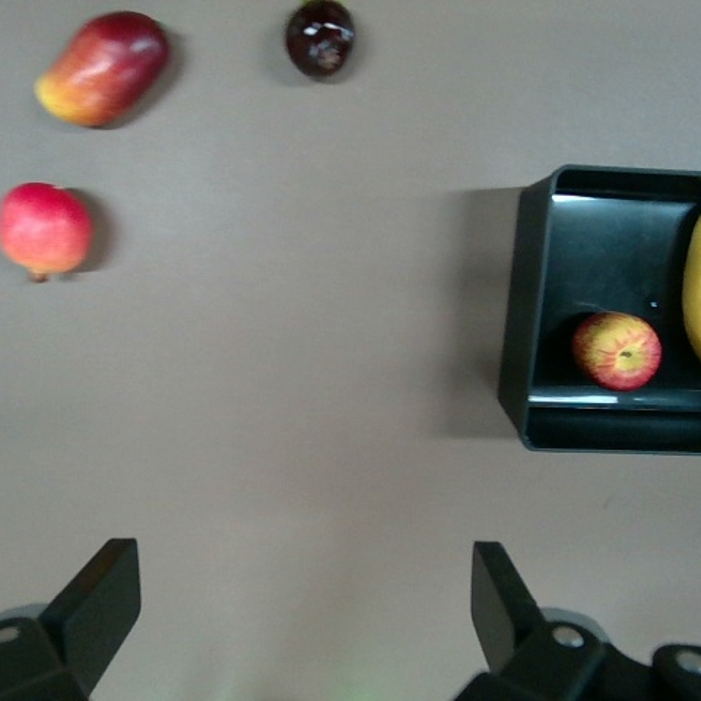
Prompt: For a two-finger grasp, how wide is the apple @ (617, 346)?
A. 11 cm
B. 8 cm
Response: B

